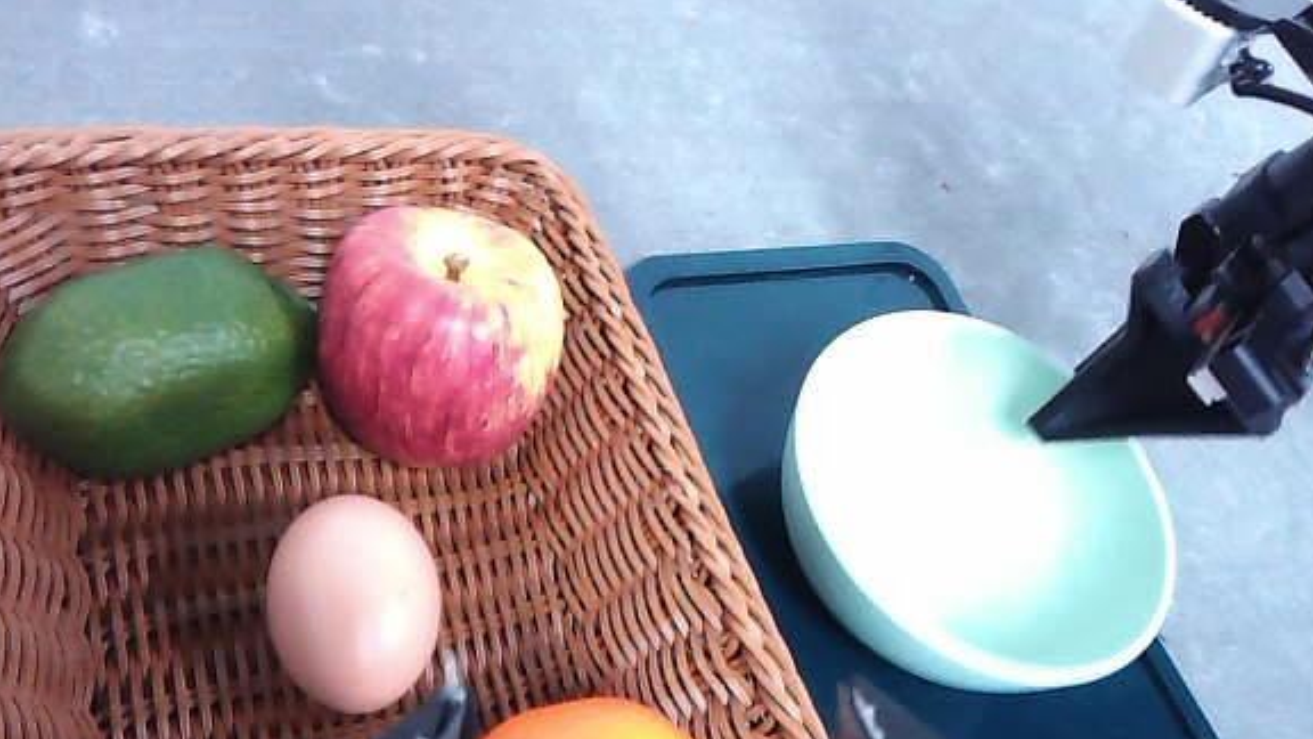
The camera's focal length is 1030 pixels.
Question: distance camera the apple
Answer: Around 27.9 cm.

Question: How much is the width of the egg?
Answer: Around 4.3 cm.

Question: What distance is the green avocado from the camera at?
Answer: Around 26.6 cm.

